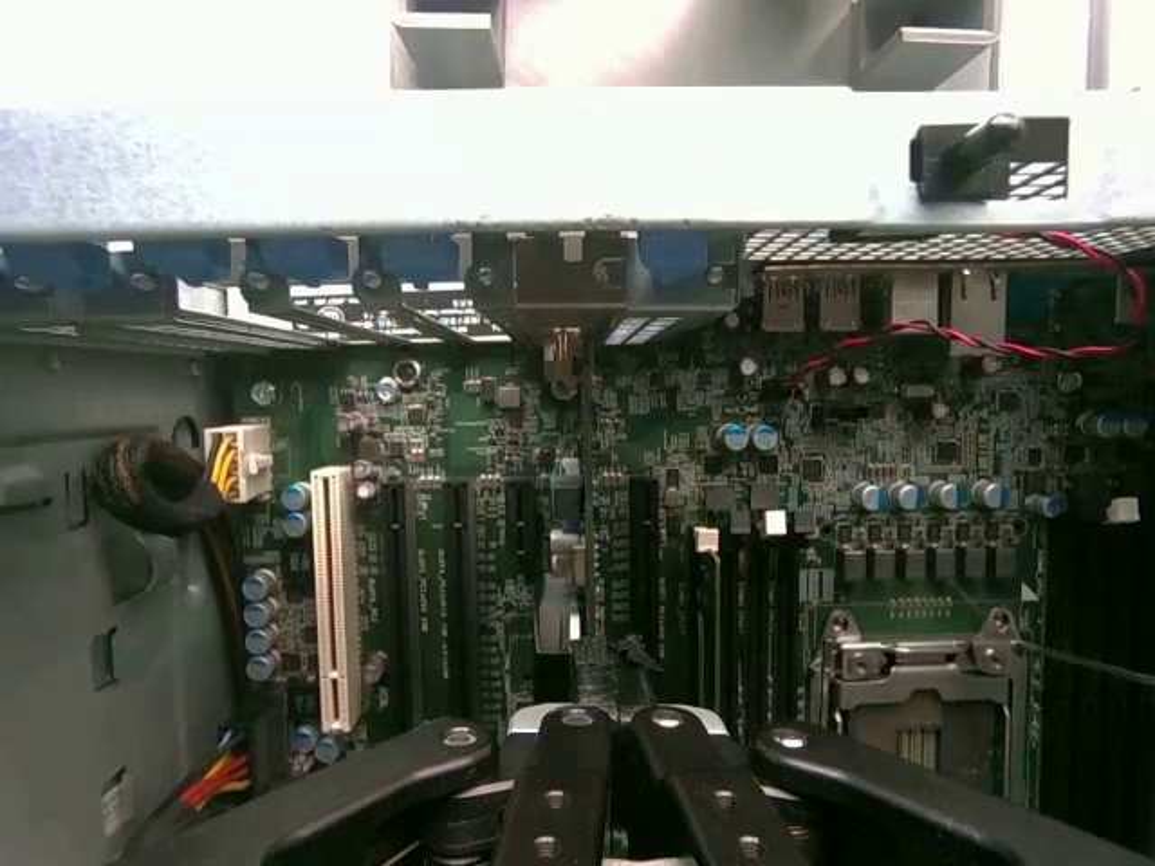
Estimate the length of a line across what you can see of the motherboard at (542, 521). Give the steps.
Actual span ~ 27.3 cm
Edges: (244, 510), (1045, 541)
Span in pixels = sqrt((1045 - 244)**2 + (541 - 510)**2) = 802 px
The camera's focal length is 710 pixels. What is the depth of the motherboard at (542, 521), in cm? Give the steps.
Depth = focal length * actual span / span in pixels = 710 * 27.3 / 802 = 24.2 cm
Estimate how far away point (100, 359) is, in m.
0.18
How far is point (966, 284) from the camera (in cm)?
20.6
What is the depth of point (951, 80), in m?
0.25
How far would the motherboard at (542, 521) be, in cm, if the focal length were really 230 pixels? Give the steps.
Depth = focal length * actual span / span in pixels = 230 * 27.3 / 802 = 7.8 cm
